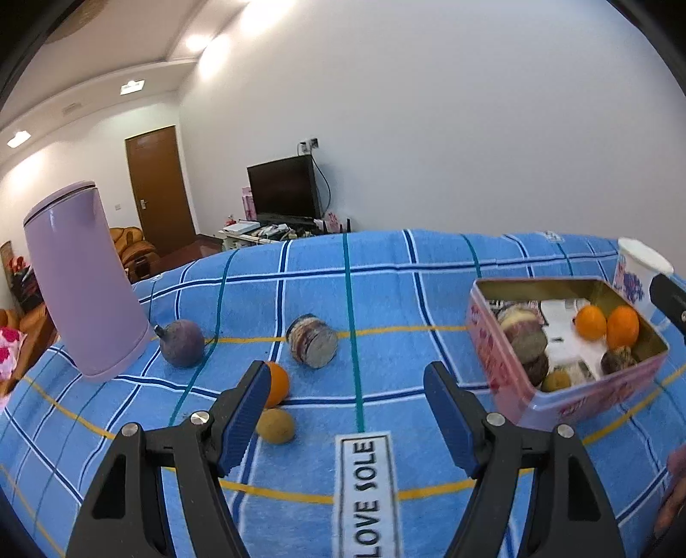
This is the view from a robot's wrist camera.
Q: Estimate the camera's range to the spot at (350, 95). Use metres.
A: roughly 1.244 metres
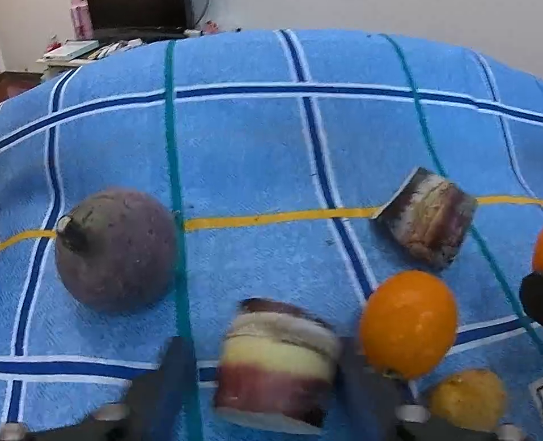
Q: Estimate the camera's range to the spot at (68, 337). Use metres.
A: roughly 0.119 metres
